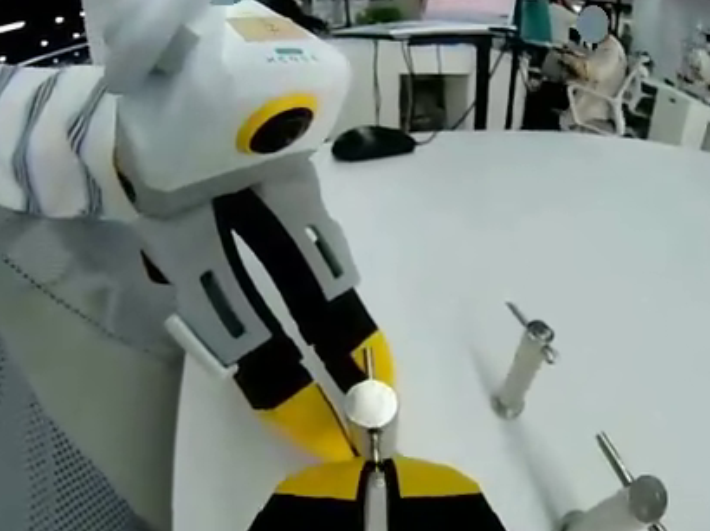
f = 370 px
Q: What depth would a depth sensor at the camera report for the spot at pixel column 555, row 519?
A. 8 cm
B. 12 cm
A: B. 12 cm
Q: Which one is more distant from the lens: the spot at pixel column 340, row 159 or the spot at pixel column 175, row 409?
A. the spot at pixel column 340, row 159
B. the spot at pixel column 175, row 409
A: A. the spot at pixel column 340, row 159
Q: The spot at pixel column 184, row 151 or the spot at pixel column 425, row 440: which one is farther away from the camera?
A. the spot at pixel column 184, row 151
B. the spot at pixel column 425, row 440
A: B. the spot at pixel column 425, row 440
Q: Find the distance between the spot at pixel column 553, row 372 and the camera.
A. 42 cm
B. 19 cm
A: B. 19 cm
